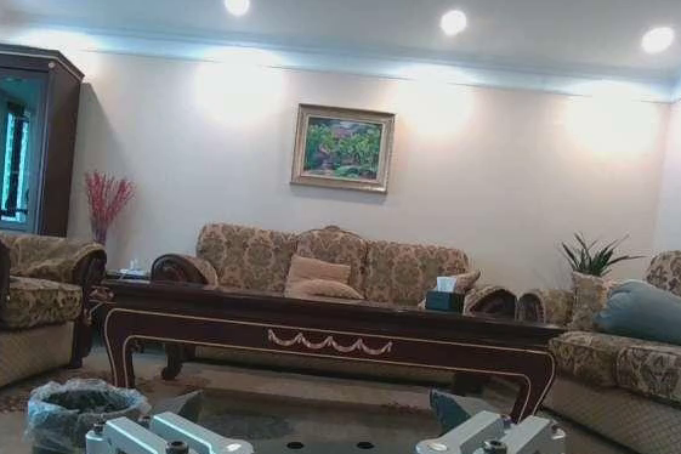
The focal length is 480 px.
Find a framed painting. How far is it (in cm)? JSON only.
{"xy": [342, 145], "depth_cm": 385.6}
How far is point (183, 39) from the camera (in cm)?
387.7
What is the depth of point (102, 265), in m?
2.601
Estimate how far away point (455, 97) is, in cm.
383.6
